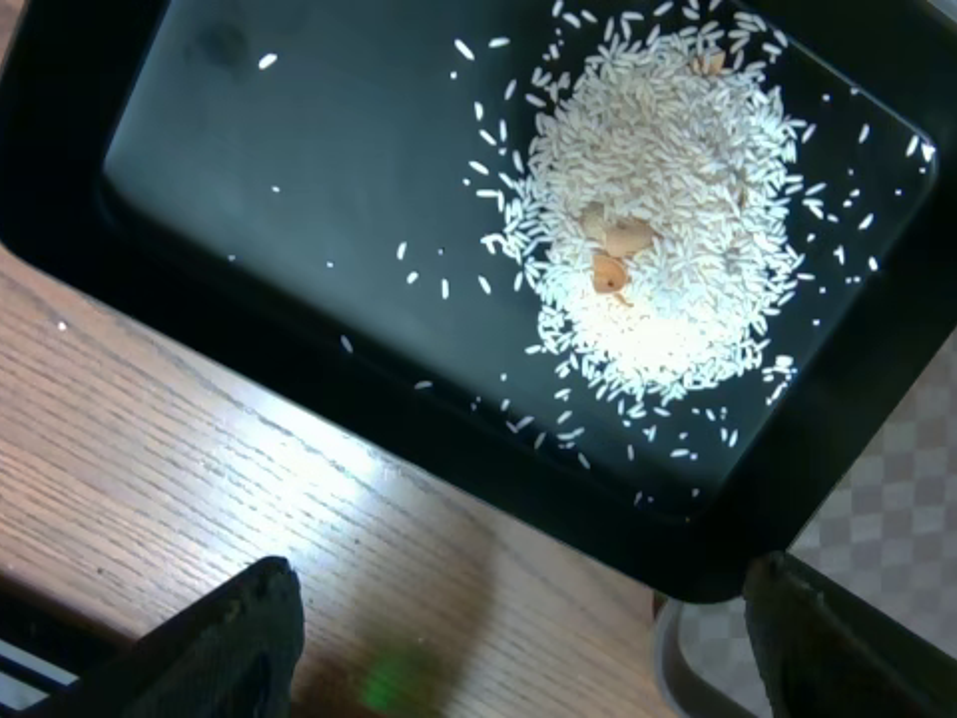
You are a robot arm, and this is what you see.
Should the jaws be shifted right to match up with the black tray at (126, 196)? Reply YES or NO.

NO

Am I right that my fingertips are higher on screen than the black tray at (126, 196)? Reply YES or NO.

NO.

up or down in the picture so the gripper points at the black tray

Head up to aim at the black tray.

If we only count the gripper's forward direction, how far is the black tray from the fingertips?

5.7 in along the approach axis.

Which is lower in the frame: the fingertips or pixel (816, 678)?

Pixel (816, 678) is lower in the frame.

